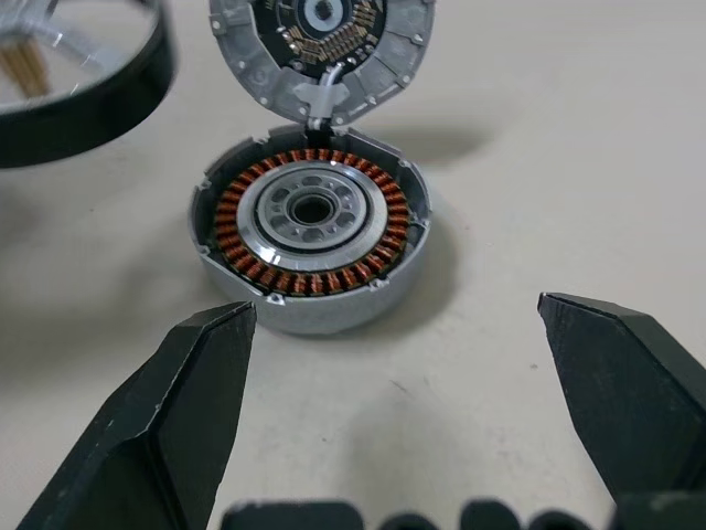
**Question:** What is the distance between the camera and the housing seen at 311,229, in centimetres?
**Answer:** Approximately 16.4 cm

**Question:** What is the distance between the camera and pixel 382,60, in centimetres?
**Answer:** Approximately 18.2 cm

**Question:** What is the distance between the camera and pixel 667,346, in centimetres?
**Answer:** Approximately 7.0 cm

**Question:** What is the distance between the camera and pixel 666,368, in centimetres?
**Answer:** Approximately 6.5 cm

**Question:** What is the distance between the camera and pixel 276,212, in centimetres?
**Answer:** Approximately 16.8 cm

